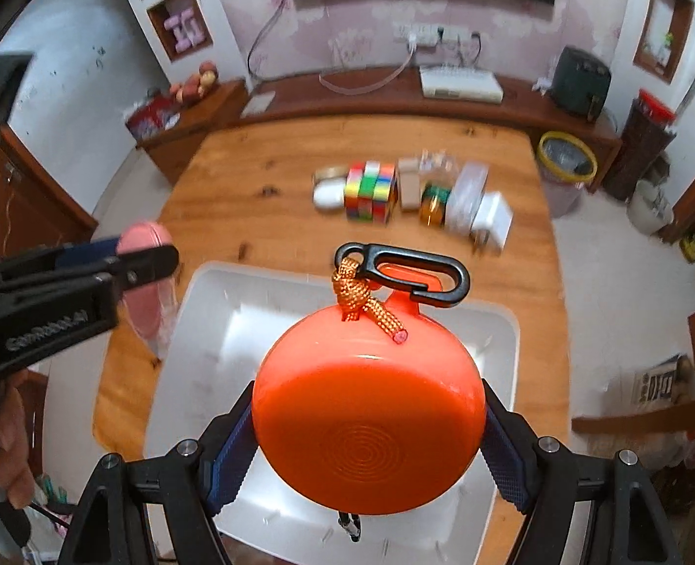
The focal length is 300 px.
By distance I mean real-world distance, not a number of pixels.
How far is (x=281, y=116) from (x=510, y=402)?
1253mm

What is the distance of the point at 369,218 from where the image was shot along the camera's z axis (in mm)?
373

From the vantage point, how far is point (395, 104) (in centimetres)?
98.0

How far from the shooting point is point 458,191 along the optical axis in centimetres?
31.3

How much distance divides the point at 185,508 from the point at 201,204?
0.497 meters

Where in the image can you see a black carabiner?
[414, 270]

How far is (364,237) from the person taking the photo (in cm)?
37.0

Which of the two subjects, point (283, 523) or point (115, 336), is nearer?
point (283, 523)

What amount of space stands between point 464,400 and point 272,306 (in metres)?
0.289

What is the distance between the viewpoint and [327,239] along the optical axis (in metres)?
0.377

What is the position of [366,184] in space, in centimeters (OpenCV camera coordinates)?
(2.1, -11.3, 33.9)

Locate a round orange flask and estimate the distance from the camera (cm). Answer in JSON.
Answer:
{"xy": [370, 422], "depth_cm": 7.8}

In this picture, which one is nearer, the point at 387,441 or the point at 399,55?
the point at 387,441

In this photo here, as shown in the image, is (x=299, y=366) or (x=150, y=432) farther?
(x=150, y=432)

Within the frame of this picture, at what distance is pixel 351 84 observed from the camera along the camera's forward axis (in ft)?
3.605

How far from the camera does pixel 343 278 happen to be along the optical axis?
0.305ft

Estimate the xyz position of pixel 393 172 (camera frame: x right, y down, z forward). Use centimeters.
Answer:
(5.3, -13.2, 34.2)

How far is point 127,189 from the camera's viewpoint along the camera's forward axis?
1740mm

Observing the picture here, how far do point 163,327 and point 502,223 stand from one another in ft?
1.122
